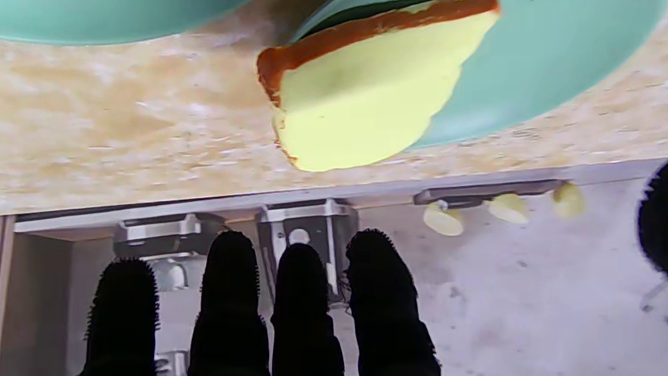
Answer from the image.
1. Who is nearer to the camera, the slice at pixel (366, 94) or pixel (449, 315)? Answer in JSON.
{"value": "slice at pixel (366, 94)"}
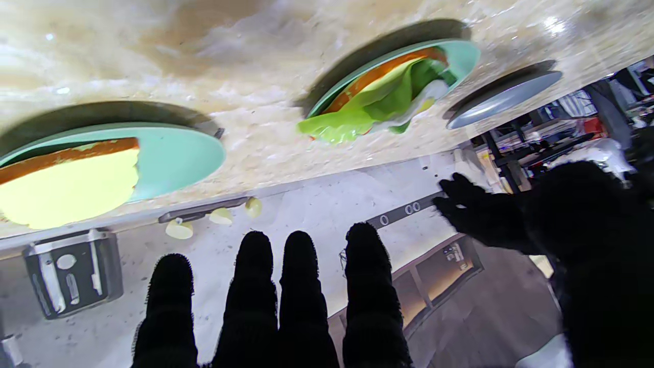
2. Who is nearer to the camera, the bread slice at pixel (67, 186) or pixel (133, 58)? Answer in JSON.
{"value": "pixel (133, 58)"}
